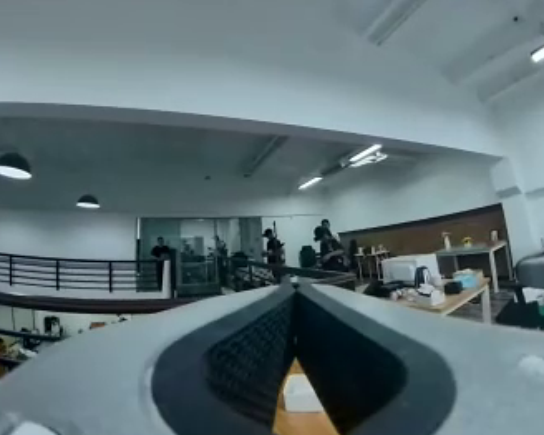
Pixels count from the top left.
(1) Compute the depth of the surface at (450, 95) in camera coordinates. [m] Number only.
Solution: 2.75
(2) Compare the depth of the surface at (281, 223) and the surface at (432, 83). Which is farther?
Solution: surface at (281, 223)
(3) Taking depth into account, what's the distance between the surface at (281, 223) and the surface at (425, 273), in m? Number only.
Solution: 4.94
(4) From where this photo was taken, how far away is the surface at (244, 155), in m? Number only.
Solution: 5.88
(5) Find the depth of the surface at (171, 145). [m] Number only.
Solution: 4.97
